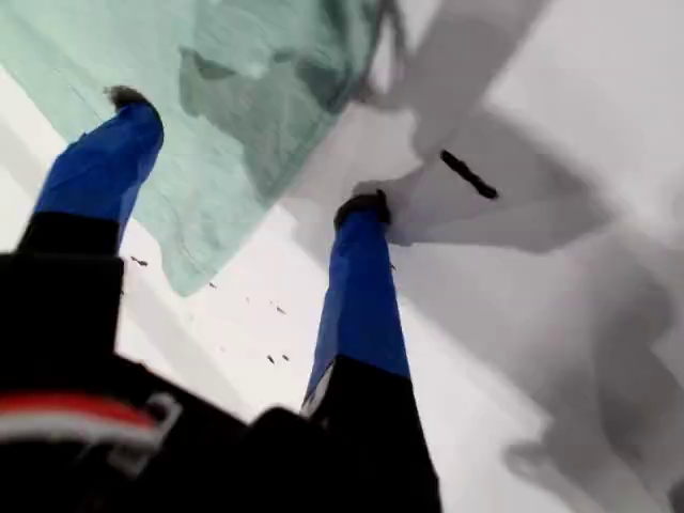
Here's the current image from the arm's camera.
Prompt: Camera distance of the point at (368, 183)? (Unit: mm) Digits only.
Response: 137

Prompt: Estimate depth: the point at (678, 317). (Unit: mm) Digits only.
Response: 111

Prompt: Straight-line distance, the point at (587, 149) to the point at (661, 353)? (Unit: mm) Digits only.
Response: 50

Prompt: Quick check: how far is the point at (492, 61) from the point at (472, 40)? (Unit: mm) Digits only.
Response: 6

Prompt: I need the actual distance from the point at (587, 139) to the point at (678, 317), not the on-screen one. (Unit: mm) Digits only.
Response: 43

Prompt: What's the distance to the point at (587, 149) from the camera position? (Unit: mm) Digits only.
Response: 103

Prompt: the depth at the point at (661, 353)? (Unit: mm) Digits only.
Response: 117

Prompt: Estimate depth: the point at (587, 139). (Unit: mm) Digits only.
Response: 103

